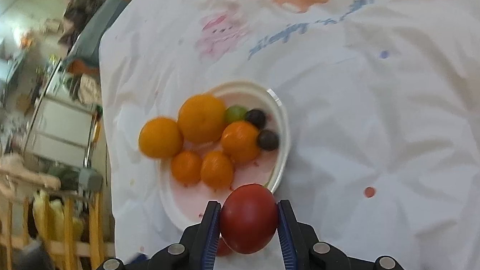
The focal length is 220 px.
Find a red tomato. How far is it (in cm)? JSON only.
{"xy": [249, 223], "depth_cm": 10.5}
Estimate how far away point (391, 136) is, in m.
0.17
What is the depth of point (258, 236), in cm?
10.5
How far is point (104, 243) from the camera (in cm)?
120.4
